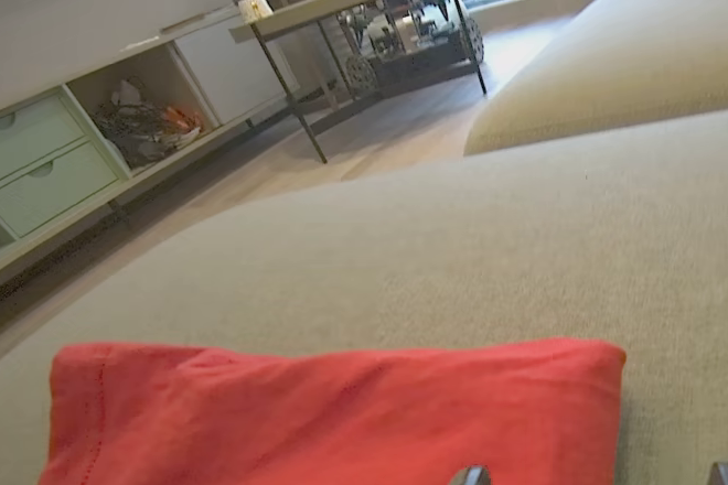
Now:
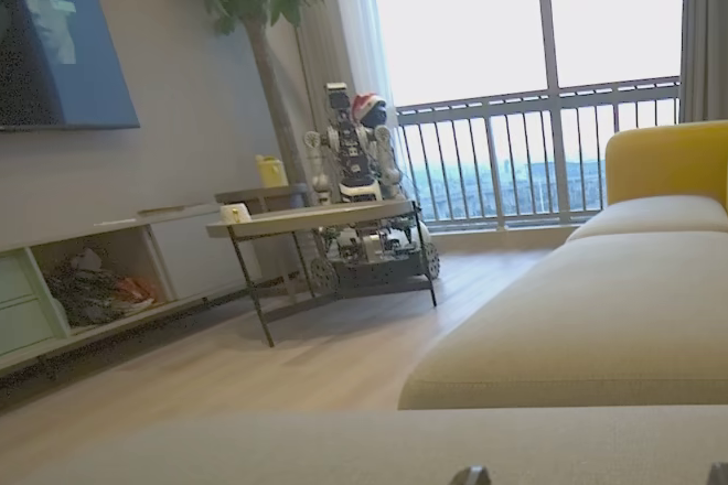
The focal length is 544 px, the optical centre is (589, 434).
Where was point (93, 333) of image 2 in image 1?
[152, 171]
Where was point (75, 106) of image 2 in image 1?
out of view
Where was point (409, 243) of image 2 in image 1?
[447, 22]
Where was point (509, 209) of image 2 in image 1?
out of view
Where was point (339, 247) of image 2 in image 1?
[372, 41]
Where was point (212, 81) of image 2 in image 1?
out of view
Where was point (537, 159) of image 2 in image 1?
out of view
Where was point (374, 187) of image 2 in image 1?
out of view
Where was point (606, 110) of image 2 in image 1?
out of view
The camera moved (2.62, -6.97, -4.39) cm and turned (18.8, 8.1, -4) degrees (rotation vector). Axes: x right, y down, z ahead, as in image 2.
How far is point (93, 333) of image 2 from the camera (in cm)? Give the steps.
Same point in image 1: (152, 171)
Lens distortion: too large to triangulate
Depth ≈ 197.1 cm
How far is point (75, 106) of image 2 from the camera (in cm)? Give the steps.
Same point in image 1: out of view, so can't triangulate
Depth ≈ 207.5 cm
